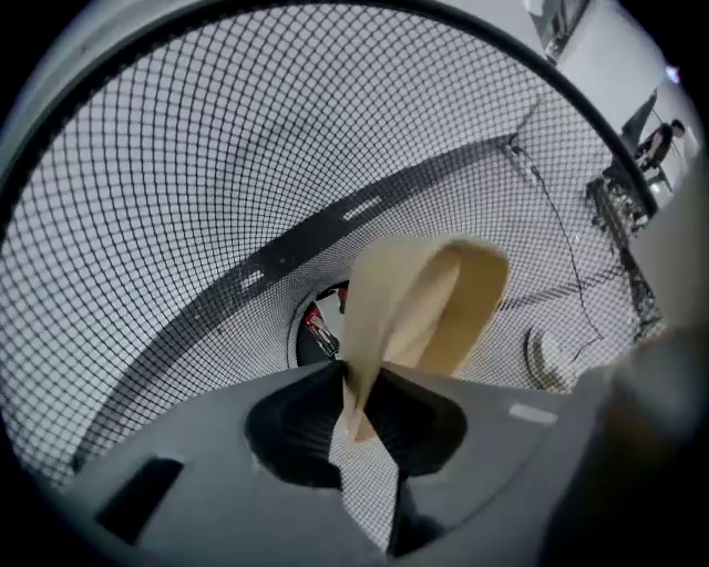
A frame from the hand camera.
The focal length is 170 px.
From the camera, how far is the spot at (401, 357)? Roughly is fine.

0.14 m

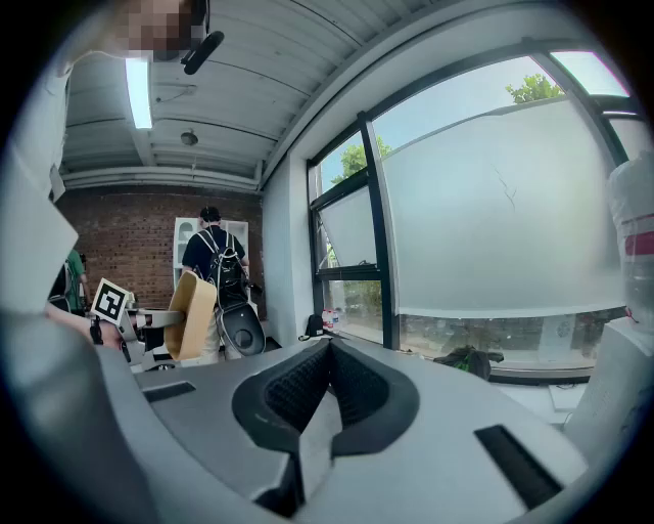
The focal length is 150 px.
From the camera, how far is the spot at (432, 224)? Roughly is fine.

0.91 m

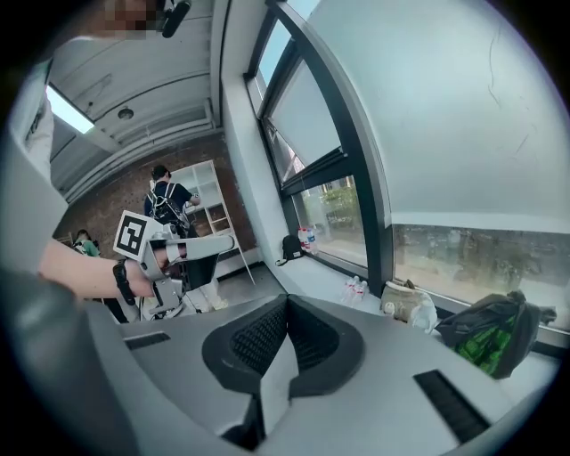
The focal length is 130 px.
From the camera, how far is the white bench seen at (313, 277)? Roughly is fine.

0.93 m

